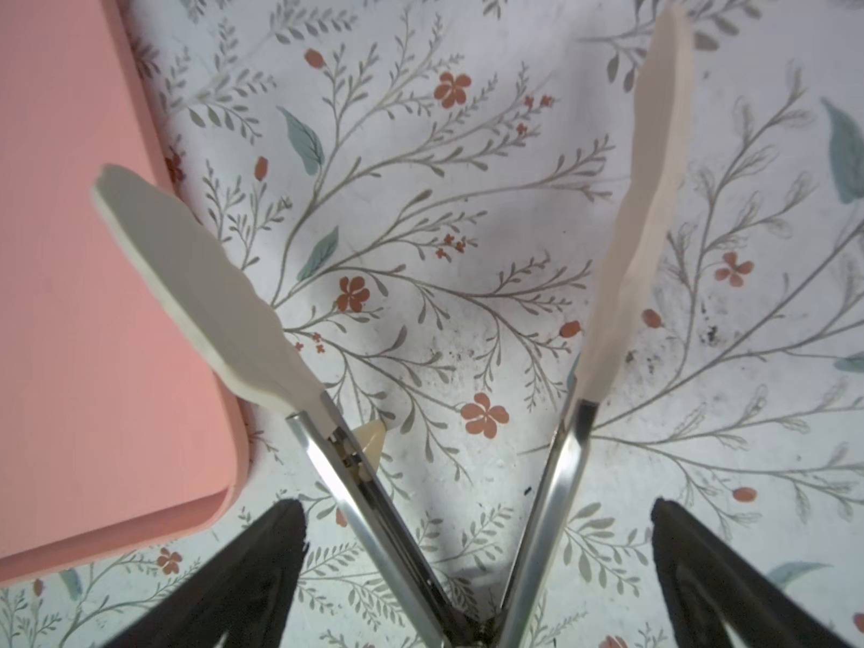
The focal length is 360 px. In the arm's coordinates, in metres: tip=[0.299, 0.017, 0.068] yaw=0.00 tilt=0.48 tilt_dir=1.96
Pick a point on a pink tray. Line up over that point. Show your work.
Pink tray: at (106, 446)
Going straight down, the gripper lands at: (501, 440)
Error right in the image: about -0.198 m
Error up in the image: about -0.013 m
Image right, in the arm's axes = (cos(yaw), sin(yaw)) = (cos(0.00), sin(0.00)) = (1.000, 0.000)
Image up, in the arm's axes = (-sin(yaw), cos(yaw)) = (0.000, 1.000)
Move = error right * image right + error up * image up = -0.198 * (1.000, 0.000) + (-0.013) * (0.000, 1.000) = (-0.198, -0.013) m
Target = tip + move = (0.299, 0.017) + (-0.198, -0.013) = (0.101, 0.004) m
Distance to move = sqrt((-0.198)^2 + (-0.013)^2) = 0.198 m
Lined up already (within 0.02 m)? 0.198 >= 0.02, so no
